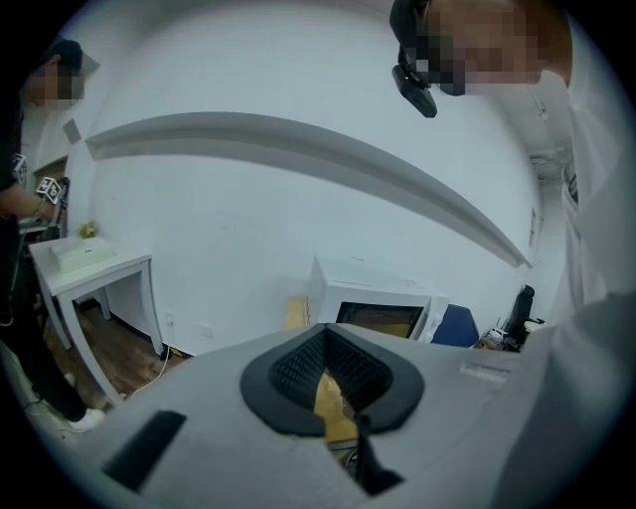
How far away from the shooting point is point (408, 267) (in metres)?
0.84

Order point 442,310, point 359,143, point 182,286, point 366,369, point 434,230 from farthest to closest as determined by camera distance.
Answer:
point 434,230
point 182,286
point 359,143
point 442,310
point 366,369

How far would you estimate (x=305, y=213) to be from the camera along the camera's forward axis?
69.6 centimetres

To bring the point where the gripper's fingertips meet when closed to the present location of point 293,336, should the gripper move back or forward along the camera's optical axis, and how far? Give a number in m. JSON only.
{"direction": "back", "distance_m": 0.019}

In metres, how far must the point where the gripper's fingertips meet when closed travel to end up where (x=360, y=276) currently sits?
0.34

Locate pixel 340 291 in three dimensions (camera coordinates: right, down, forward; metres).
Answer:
(0.044, 0.088, 0.326)

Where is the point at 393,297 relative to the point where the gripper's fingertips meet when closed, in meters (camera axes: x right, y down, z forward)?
(0.176, 0.063, 0.242)

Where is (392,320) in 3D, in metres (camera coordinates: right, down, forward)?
(0.199, 0.191, 0.375)

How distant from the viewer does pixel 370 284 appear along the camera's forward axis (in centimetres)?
37.2

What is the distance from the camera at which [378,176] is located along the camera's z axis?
0.71 meters

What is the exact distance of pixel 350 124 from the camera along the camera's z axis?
1.610ft

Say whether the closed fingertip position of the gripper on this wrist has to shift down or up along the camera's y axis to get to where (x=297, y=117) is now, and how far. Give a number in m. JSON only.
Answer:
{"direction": "up", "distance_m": 0.574}

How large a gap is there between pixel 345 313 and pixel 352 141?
0.65 m

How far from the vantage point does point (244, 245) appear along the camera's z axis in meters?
0.68

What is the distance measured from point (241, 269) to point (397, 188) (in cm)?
93.4

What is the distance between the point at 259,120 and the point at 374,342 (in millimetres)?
780

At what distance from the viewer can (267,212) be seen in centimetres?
67.0

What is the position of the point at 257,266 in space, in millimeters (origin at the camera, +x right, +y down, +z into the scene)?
(-312, 73, 708)

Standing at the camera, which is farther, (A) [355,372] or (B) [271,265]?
(B) [271,265]

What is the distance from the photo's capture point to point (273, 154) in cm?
62.3

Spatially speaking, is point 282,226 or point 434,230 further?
point 434,230

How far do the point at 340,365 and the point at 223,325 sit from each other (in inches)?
37.04

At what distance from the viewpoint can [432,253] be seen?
849 millimetres

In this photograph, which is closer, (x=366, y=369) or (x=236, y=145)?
(x=366, y=369)

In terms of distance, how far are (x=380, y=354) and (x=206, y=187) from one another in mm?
882

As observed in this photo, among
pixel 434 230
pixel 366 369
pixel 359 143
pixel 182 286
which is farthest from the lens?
pixel 434 230

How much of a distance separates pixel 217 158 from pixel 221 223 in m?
0.33
